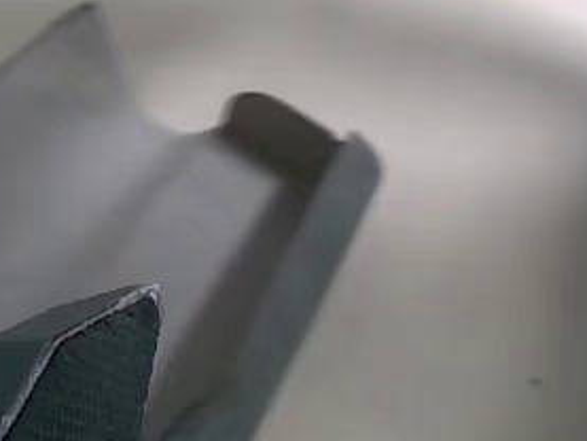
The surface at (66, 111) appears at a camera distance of 11.8 in.
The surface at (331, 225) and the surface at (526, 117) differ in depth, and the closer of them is the surface at (331, 225).
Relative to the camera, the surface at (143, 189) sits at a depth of 11.1 in.
